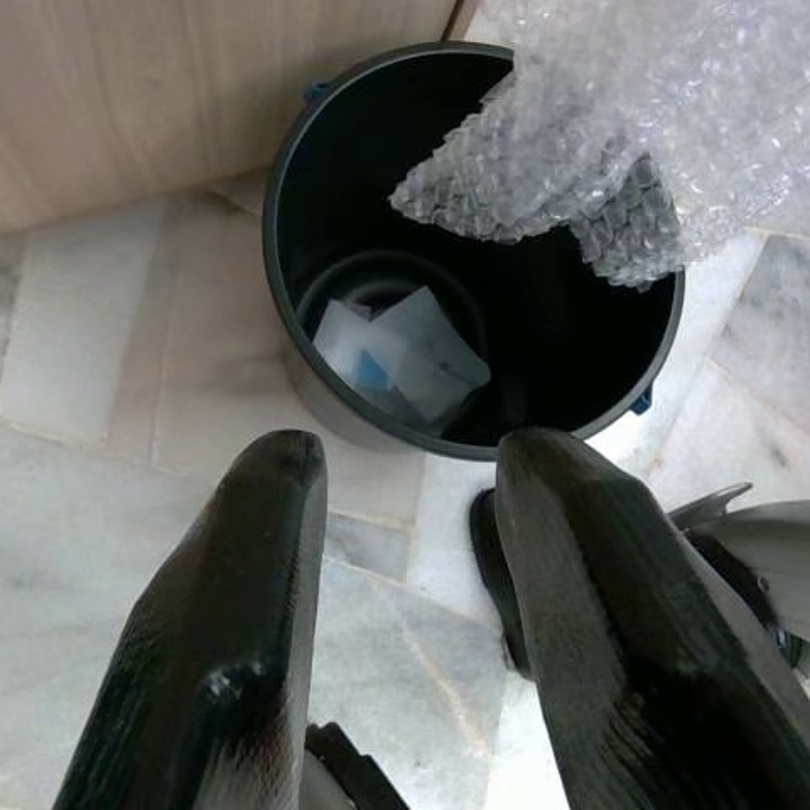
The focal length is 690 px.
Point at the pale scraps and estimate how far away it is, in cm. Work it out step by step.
Position in the image: (395, 351)
Edges: (347, 299), (463, 405)
Size in the image = sqrt((463 - 347)**2 + (405 - 299)**2) = 157 px
Actual size ~ 16.2 cm
Depth = focal length * actual size / size in the image = 690 * 16.2 / 157 = 71.2 cm
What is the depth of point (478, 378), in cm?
71.9
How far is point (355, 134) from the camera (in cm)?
49.6
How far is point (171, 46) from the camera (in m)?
0.43
